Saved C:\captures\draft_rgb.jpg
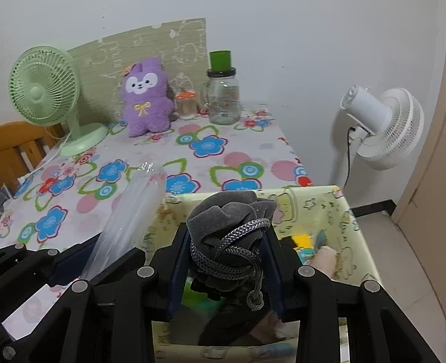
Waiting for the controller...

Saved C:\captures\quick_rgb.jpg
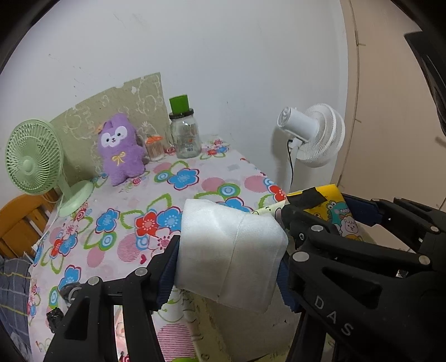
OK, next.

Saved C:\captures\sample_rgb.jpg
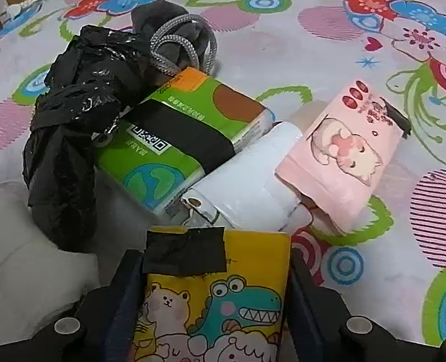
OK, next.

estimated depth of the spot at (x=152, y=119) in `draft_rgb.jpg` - 21 inches
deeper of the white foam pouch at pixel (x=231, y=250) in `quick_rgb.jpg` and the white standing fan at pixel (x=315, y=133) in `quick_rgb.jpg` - the white standing fan
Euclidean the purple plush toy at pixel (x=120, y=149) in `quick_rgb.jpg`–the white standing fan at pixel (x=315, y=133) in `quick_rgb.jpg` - 27 inches
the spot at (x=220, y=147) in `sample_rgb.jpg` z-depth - 6 inches
